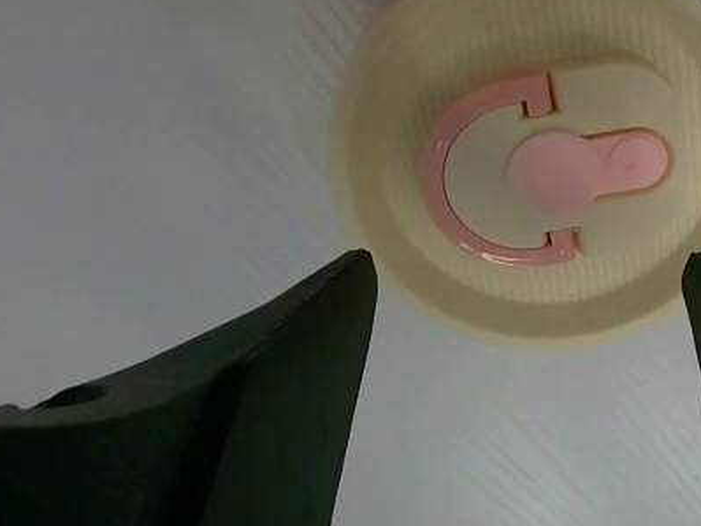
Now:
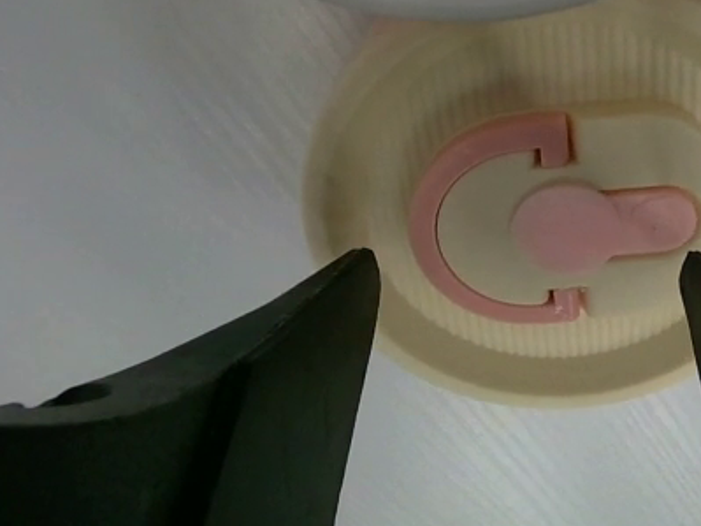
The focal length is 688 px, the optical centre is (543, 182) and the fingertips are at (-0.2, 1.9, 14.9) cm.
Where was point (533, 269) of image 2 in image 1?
[530, 213]
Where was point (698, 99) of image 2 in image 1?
[657, 50]
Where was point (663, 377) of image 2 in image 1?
[654, 312]
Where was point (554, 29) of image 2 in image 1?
out of view
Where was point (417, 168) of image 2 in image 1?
[423, 130]
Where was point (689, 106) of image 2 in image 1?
[651, 56]
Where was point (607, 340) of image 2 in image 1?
[602, 279]
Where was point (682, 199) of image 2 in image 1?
[653, 139]
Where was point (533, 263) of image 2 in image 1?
[529, 207]
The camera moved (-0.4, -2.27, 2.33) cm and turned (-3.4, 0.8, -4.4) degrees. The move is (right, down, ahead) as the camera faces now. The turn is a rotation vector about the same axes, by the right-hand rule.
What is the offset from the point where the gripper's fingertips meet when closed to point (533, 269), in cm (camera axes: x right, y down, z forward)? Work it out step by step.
In image 1: (530, 213)
Lens distortion: small
Without the rotation = (530, 213) rotated by (3.4, -0.8, 4.4) degrees = (520, 171)
Shift in y = 171 - 269 = -98 px
Pixels from centre = 171 - 182 = -11 px
Depth = (focal length * move down - pixels from centre * move ahead) / shift = (688 * (-2.27) - (-11) * 2.33) / (-98) = (-1561.76 - (-25.63)) / (-98) = -1536.13 / (-98) = 15.7 cm
Right of the camera = (x - centre x) * depth / focal length = (533 - 543) * 15.7 / 688 = -0.2 cm
Down from the camera = (y - centre y) * depth / focal length = (269 - 182) * 15.7 / 688 = 2.0 cm
From the fingertips = (right, down, depth) - fingertips = (-0.2, 2.0, 15.7) - (-0.2, 1.9, 14.9) = (0.0, 0.1, 0.8) cm
Is that point where the fingertips would close? yes
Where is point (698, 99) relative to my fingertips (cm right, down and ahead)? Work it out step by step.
In image 1: (657, 50)
Lens distortion: small
Without the rotation = (657, 50) rotated by (3.4, -0.8, 4.4) degrees = (660, 16)
Shift in y = 16 - 99 = -83 px
Pixels from centre = 16 - 182 = -166 px
Depth = (focal length * move down - pixels from centre * move ahead) / shift = (688 * (-2.27) - (-166) * 2.33) / (-83) = (-1561.76 - (-386.78)) / (-83) = -1174.98 / (-83) = 14.2 cm
Right of the camera = (x - centre x) * depth / focal length = (698 - 543) * 14.2 / 688 = 3.2 cm
Down from the camera = (y - centre y) * depth / focal length = (99 - 182) * 14.2 / 688 = -1.7 cm
From the fingertips = (right, down, depth) - fingertips = (3.2, -1.7, 14.2) - (-0.2, 1.9, 14.9) = (3.4, -3.6, -0.7) cm
Is that point where the fingertips would close? no
